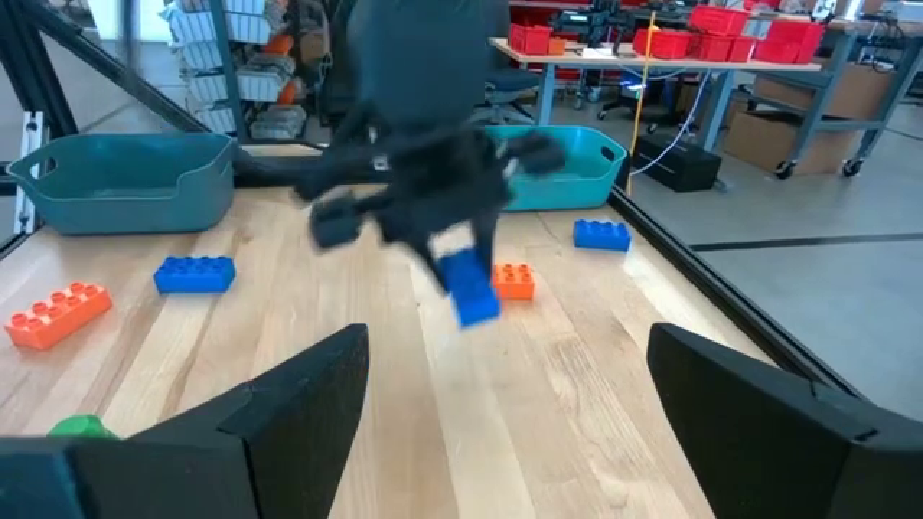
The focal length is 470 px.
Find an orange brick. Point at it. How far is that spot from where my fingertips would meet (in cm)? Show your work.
Where the fingertips would meet: pixel (509, 342), depth ≈ 10.9 cm
Orange brick: pixel (55, 316), depth ≈ 37.1 cm
Ahead = object depth - fingertip depth = 37.1 - 10.9 = 26.2 cm
Right of the fingertips ≈ -33.9 cm
Down from the fingertips ≈ 2.4 cm
Straight-line distance = sqrt(ahead^2 + right^2 + down^2) = sqrt(26.2^2 + (-33.9)^2 + 2.4^2) = 42.9 cm
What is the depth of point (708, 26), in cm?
251.1
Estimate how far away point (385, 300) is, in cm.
44.2
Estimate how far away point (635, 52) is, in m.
2.524
